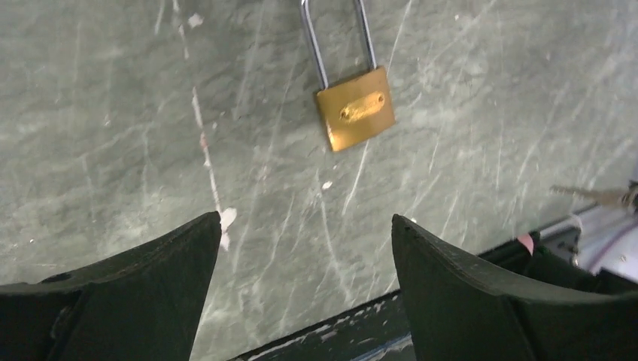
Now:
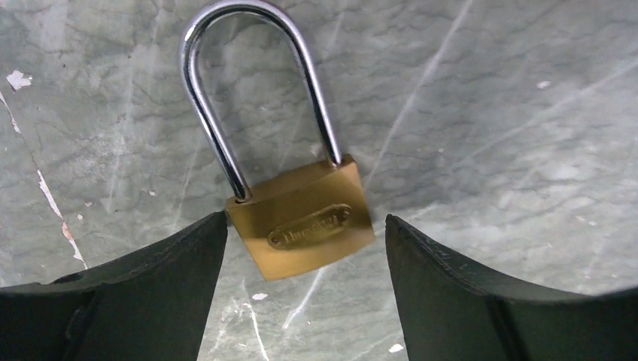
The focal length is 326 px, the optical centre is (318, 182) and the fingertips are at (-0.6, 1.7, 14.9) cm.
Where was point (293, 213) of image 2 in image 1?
[354, 96]
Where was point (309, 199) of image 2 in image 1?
[363, 87]
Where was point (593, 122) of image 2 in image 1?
[481, 38]
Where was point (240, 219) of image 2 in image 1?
[324, 100]
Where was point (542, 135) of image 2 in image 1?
[462, 47]
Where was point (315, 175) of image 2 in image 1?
[364, 72]
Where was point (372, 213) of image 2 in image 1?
[391, 103]
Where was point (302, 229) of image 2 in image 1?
[358, 107]
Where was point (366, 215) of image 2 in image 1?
[390, 103]
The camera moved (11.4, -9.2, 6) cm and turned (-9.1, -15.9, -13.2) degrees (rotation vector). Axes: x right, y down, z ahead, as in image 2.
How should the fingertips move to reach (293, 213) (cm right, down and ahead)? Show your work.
Same point in image 1: (354, 96)
Lens distortion: small
With the camera's turn undone = (354, 96) rotated by (9.1, 15.9, 13.2) degrees = (484, 51)
Parallax in x = 484 − 293 = 191 px
Pixels from centre = 484 − 318 = 166 px
Depth = (focal length × move right − pixels from centre × move ahead) / parallax = (326 × 11.4 − 166 × 6) / 191 = (3716.4 − 996) / 191 = 2720.4 / 191 = 14.2 cm
Right of the camera = (x − centre x) × depth / focal length = (293 − 318) × 14.2 / 326 = -1.1 cm
Down from the camera = (y − centre y) × depth / focal length = (213 − 182) × 14.2 / 326 = 1.4 cm
Offset = (right, down, depth) − fingertips = (-1.1, 1.4, 14.2) − (-0.6, 1.7, 14.9) = (-0.5, -0.3, -0.7) cm
Between the fingers? yes
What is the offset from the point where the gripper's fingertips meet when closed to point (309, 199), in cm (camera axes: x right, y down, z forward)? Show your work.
Same point in image 1: (363, 87)
Lens distortion: small
With the camera's turn undone = (363, 87) rotated by (9.1, 15.9, 13.2) degrees = (499, 42)
Parallax in x = 499 − 309 = 190 px
Pixels from centre = 499 − 318 = 181 px
Depth = (focal length × move right − pixels from centre × move ahead) / parallax = (326 × 11.4 − 181 × 6) / 190 = (3716.4 − 1086) / 190 = 2630.4 / 190 = 13.8 cm
Right of the camera = (x − centre x) × depth / focal length = (309 − 318) × 13.8 / 326 = -0.4 cm
Down from the camera = (y − centre y) × depth / focal length = (199 − 182) × 13.8 / 326 = 0.7 cm
Offset = (right, down, depth) − fingertips = (-0.4, 0.7, 13.8) − (-0.6, 1.7, 14.9) = (0.2, -1.0, -1.1) cm
Between the fingers? maybe
